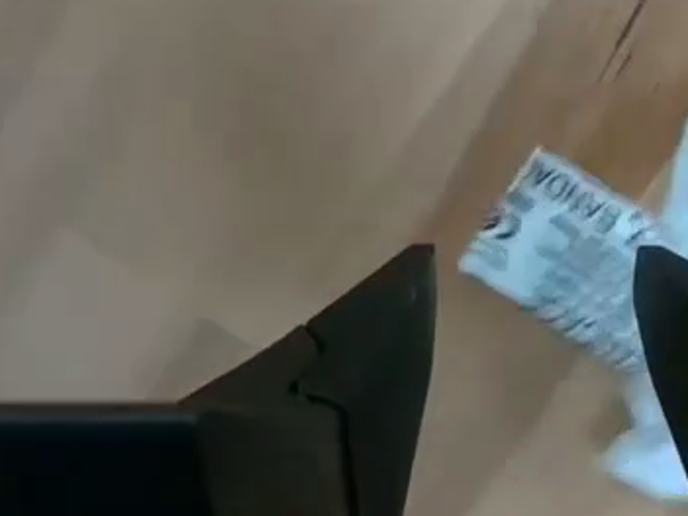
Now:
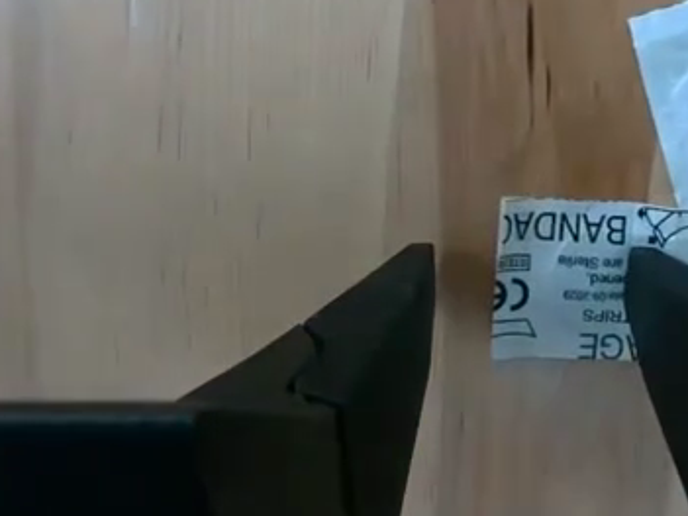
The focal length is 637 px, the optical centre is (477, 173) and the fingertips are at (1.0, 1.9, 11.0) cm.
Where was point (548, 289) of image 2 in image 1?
[532, 237]
